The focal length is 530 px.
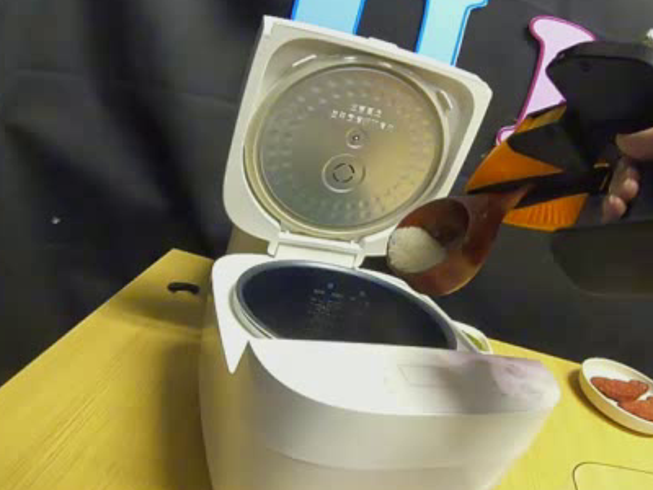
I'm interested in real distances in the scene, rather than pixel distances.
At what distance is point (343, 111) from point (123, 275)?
2.039 ft

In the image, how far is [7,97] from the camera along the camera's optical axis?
0.758 meters

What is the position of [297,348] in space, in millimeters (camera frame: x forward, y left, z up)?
(294, 16, -67)

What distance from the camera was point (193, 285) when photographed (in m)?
0.755

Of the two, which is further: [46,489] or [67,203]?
[67,203]

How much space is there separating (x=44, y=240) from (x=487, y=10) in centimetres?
91.6

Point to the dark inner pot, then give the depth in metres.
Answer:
(338, 302), 0.528 metres

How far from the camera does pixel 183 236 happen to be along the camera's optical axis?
2.977 ft

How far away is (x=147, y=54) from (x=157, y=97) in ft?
0.290

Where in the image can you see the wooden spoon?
(433, 244)

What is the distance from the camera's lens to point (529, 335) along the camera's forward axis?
0.934 metres

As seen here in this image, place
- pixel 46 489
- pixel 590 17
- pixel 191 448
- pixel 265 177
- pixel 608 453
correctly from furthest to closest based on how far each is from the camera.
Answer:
pixel 590 17 → pixel 608 453 → pixel 265 177 → pixel 191 448 → pixel 46 489

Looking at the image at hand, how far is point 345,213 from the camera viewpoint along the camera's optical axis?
533mm

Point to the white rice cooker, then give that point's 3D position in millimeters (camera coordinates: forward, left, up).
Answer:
(338, 420), at (266, -9, -106)

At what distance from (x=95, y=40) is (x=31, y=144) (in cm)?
24.0

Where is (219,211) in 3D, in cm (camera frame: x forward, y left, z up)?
(89.1, 18.4, 6.8)

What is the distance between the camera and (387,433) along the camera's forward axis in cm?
27.4

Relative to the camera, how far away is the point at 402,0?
778 mm

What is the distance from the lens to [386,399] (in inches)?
10.77

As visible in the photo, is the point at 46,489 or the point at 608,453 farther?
the point at 608,453
